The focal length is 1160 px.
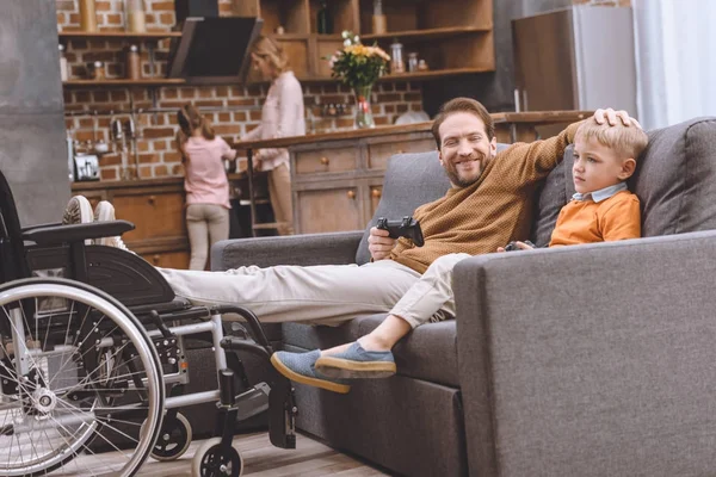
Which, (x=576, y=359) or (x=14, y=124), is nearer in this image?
(x=576, y=359)

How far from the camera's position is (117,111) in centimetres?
754

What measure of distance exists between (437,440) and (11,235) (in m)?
1.09

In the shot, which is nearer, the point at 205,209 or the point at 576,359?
the point at 576,359

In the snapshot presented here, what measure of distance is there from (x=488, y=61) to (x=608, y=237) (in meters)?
5.37

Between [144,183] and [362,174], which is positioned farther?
[144,183]

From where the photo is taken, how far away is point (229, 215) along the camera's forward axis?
24.8 ft

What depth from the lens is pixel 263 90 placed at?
8008 millimetres

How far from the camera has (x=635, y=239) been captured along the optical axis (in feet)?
8.13

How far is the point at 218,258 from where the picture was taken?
377 cm

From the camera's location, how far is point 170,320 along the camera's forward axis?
283 cm

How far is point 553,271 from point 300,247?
157 centimetres

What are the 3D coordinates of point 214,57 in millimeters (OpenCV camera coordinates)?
(-940, -1182, 7574)

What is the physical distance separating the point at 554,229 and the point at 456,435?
74 cm

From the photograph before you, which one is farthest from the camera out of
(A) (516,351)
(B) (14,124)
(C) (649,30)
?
(C) (649,30)

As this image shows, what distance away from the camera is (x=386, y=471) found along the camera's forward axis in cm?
297

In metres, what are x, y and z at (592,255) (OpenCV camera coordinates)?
(0.48, 0.04, 2.37)

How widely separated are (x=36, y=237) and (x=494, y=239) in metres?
1.22

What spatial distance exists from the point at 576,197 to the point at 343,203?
3.37m

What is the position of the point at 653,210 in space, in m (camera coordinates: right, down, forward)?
(0.69, -0.07, 2.69)

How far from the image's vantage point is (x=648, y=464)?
2.42 m

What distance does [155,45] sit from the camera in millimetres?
7621

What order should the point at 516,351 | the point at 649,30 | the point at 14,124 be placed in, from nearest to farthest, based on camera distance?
the point at 516,351 < the point at 14,124 < the point at 649,30
